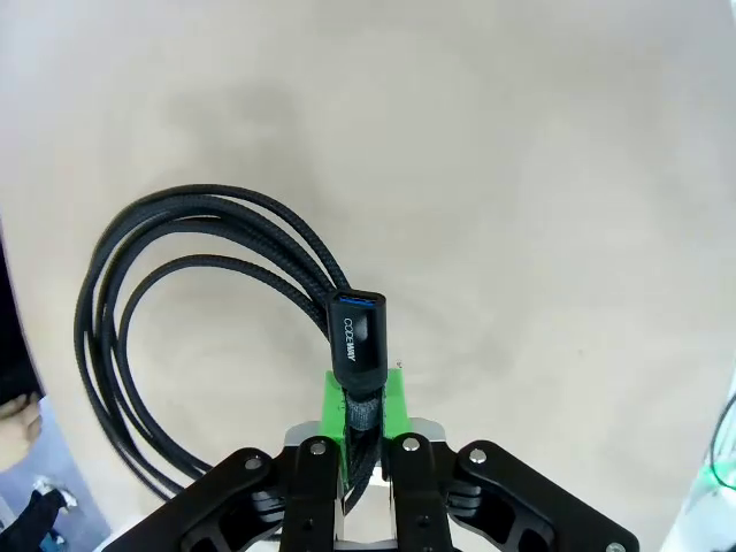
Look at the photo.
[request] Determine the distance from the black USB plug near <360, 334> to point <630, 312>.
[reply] 0.195 metres
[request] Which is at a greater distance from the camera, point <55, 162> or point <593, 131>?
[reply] point <55, 162>
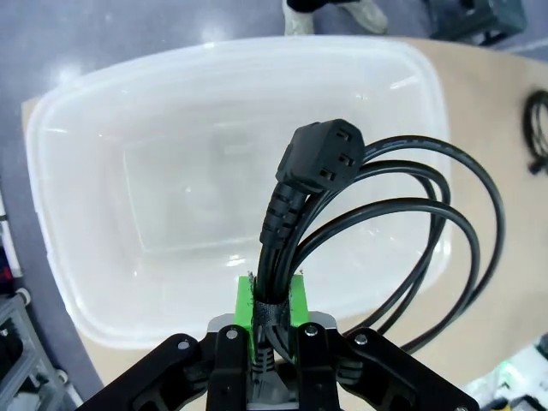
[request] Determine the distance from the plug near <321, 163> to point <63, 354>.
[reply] 1.751 metres
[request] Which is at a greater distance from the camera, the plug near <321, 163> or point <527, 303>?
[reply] point <527, 303>
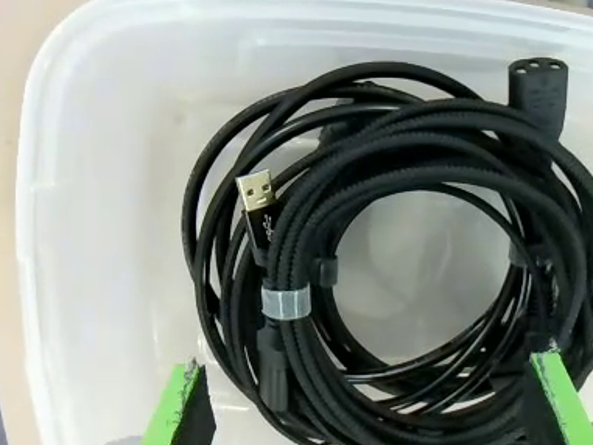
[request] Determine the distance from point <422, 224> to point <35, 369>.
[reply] 0.197 metres
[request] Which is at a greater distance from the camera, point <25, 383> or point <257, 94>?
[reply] point <25, 383>
